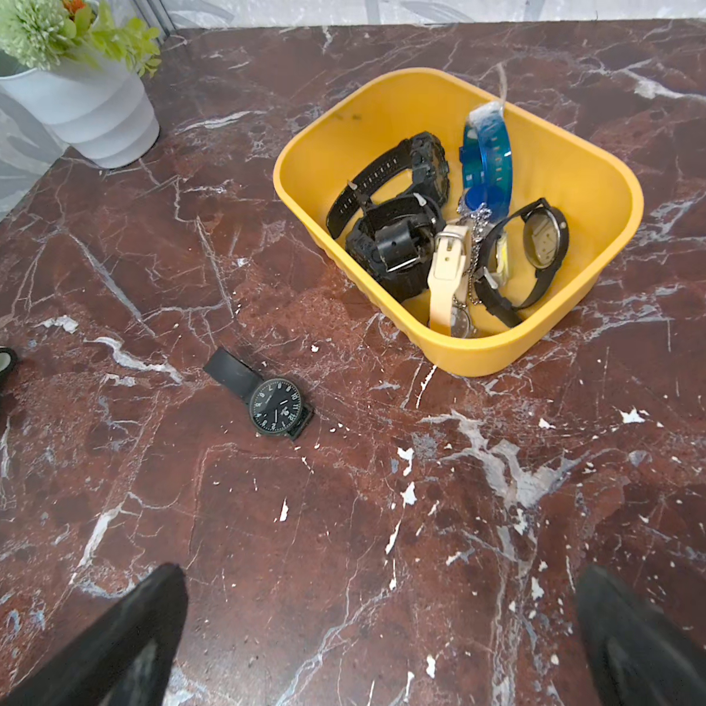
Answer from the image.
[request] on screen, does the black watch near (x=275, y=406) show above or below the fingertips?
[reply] above
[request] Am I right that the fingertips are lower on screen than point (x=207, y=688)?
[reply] no
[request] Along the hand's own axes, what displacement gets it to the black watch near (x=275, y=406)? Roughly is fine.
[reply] 8 centimetres to the left, 7 centimetres down and 18 centimetres forward
